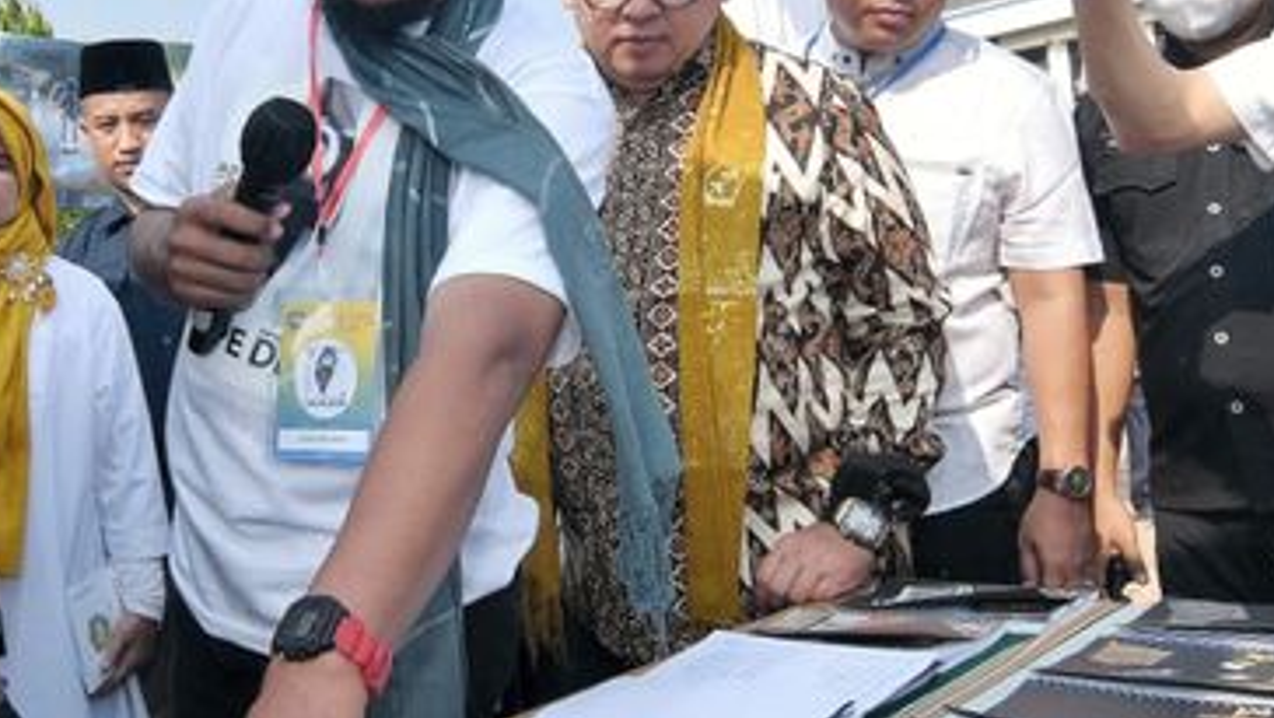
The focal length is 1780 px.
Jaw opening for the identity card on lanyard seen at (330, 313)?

0.09 m

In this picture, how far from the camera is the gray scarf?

1.56 m

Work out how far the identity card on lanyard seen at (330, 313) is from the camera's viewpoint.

1.68 m

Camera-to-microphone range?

1.60 m

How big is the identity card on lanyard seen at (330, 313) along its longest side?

0.43 m

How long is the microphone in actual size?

0.23 m

